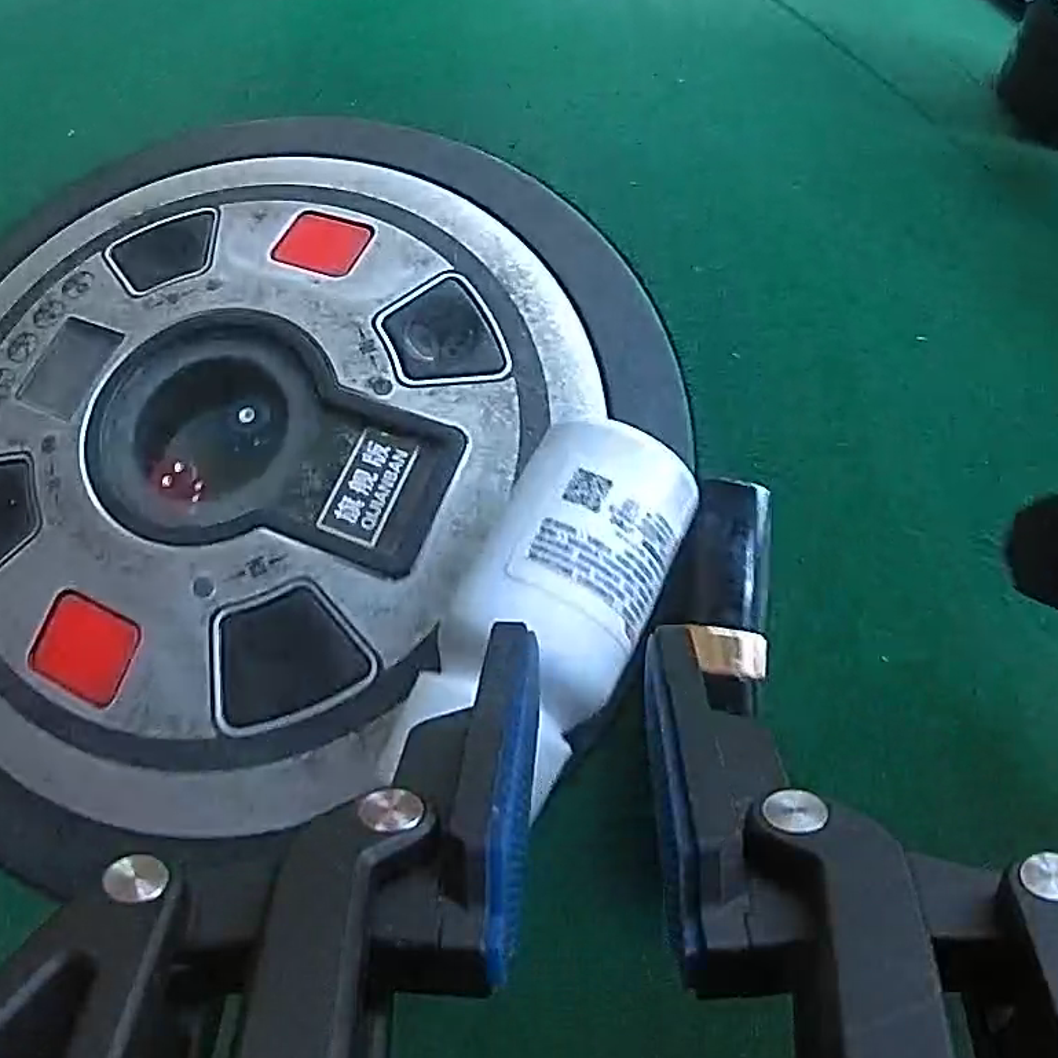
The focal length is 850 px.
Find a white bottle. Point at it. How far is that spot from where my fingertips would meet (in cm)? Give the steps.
Where the fingertips would meet: pixel (587, 645), depth ~ 13.1 cm
White bottle: pixel (578, 553), depth ~ 14.7 cm
Forward = object depth - fingertip depth = 14.7 - 13.1 = 1.6 cm
Right of the fingertips ~ -0.2 cm
Down from the fingertips ~ -1.2 cm
Straight-line distance = sqrt(forward**2 + right**2 + down**2) = sqrt(1.6**2 + (-0.2)**2 + (-1.2)**2) = 2.0 cm
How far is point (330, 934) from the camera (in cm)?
6.1
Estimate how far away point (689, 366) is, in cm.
21.3
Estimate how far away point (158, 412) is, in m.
0.191
